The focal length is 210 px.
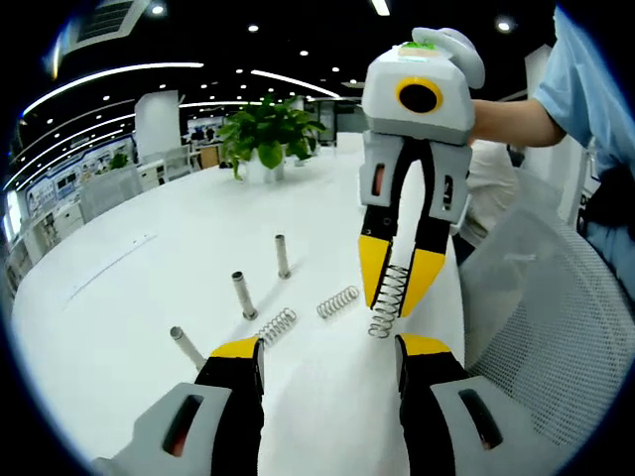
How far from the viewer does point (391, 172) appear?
5.61 inches

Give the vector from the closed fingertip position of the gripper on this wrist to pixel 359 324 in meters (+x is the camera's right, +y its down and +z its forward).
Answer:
(0.032, 0.030, 0.095)

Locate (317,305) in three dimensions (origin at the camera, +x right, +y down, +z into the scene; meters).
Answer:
(-0.011, 0.074, 0.233)

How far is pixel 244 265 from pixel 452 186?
27.8cm

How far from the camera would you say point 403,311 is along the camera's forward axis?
128 mm

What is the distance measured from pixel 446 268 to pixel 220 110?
673.3 centimetres

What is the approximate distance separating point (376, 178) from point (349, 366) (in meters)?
0.162

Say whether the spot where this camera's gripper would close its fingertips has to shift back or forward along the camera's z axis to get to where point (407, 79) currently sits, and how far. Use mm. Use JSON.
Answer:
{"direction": "back", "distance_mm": 30}

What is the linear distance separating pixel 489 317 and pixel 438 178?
19.7 centimetres

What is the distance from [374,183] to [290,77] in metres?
6.112

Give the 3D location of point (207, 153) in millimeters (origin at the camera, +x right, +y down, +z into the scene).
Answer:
(-2322, -1726, 3409)

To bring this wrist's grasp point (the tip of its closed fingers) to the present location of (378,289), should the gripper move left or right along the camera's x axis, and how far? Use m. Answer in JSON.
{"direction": "right", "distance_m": 0.031}

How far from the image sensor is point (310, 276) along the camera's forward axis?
0.279 m

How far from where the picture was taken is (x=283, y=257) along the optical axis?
0.851 ft

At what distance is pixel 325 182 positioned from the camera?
0.685 metres

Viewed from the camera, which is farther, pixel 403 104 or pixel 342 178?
pixel 342 178

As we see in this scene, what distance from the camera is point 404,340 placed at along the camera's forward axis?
0.311ft

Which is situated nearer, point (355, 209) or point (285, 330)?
point (285, 330)

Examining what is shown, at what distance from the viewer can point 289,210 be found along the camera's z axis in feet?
1.545

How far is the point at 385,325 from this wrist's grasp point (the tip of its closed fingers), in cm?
4.2

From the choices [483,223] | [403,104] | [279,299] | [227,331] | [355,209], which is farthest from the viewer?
[483,223]

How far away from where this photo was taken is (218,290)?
0.244 m

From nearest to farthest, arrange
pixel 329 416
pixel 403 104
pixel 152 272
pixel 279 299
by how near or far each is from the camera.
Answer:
pixel 403 104, pixel 329 416, pixel 279 299, pixel 152 272

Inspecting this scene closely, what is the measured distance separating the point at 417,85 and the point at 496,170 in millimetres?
775

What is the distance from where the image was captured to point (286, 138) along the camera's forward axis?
0.579 m

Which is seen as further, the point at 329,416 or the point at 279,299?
the point at 279,299

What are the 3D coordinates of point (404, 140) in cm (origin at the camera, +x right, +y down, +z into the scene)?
(5.9, -7.6, 13.9)
